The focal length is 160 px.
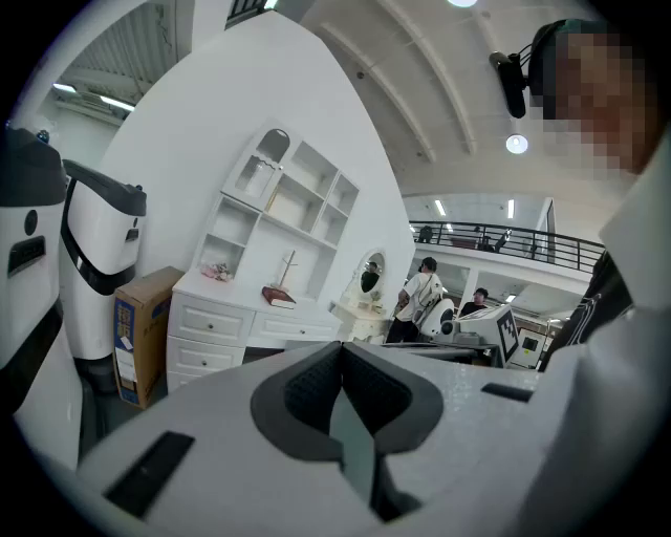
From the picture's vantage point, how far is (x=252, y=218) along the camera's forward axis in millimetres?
1137

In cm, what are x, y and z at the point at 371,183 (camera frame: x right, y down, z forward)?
(42.5, -104.6, 183.5)

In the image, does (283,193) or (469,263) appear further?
(469,263)

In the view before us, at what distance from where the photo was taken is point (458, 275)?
12.711ft

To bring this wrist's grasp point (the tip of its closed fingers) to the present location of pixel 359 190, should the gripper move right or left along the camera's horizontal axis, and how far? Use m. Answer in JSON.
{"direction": "right", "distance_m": 0.198}

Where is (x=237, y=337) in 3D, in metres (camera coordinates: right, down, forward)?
(-0.511, 0.364, 0.685)

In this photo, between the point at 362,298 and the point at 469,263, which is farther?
the point at 469,263

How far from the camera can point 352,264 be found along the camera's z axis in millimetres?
1897

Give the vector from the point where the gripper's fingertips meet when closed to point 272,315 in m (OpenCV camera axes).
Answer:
(-0.358, 0.210, 0.675)

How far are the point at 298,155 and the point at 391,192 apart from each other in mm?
1444

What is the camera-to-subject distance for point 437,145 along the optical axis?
4.116 meters

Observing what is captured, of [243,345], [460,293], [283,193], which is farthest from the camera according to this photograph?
[460,293]

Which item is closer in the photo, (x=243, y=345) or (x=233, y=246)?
(x=243, y=345)

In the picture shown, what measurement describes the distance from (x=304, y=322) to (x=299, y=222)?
887 mm

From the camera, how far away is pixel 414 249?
2.807m

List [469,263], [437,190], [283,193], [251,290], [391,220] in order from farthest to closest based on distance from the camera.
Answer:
[437,190]
[469,263]
[391,220]
[283,193]
[251,290]

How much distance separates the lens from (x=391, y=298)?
2.589 metres

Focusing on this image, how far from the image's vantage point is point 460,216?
4367 millimetres

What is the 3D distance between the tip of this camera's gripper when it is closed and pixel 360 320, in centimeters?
151.0

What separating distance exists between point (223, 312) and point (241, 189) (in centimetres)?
76.5

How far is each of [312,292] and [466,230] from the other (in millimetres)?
4736

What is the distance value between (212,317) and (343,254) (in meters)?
1.391

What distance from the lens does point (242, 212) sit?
1089 mm

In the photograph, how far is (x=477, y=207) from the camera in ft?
13.040

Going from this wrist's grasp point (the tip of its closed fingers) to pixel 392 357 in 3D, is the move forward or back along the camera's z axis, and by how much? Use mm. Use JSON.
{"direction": "back", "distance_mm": 32}

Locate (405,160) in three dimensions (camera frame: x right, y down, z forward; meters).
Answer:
(2.479, -3.875, 4.941)

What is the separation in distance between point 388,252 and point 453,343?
2.235 meters
